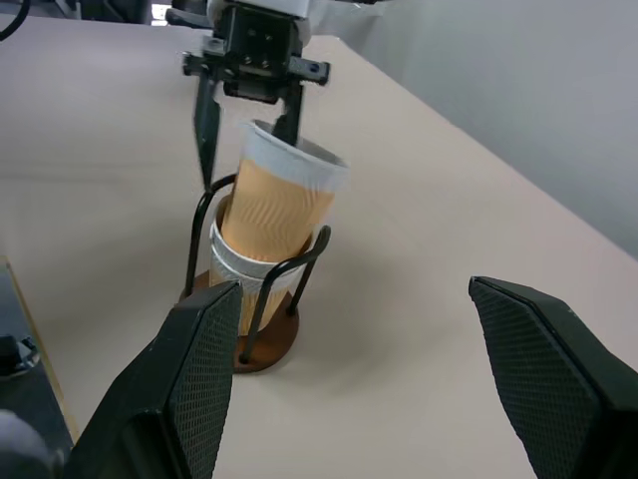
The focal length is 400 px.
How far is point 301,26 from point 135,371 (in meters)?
0.222

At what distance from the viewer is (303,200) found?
0.791 ft

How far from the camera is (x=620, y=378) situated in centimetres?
6.2

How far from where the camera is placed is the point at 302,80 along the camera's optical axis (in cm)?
24.3

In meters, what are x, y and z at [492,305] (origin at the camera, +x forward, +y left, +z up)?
(0.093, -0.043, -0.016)

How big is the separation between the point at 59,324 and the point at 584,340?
34.3 centimetres

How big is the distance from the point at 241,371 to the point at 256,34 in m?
0.242

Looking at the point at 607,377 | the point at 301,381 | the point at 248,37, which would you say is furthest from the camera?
the point at 301,381

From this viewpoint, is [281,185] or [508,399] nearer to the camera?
[508,399]

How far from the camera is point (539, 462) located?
7.3 cm

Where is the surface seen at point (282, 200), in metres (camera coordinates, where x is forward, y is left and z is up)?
(0.239, 0.019, 0.024)

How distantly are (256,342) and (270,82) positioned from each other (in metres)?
0.204

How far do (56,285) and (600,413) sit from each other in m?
0.370

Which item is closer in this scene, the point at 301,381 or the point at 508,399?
the point at 508,399

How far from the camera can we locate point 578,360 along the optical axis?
65mm

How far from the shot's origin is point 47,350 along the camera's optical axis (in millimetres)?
287

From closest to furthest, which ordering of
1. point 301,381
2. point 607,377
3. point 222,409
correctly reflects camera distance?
point 607,377 → point 222,409 → point 301,381

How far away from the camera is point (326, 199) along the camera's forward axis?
25.0 centimetres

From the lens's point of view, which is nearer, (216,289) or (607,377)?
(607,377)

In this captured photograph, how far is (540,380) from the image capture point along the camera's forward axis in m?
0.073

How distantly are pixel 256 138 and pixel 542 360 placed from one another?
190 millimetres

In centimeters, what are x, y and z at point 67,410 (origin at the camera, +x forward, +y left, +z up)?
(26.5, 16.8, -11.7)

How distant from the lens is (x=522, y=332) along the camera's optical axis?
0.260ft
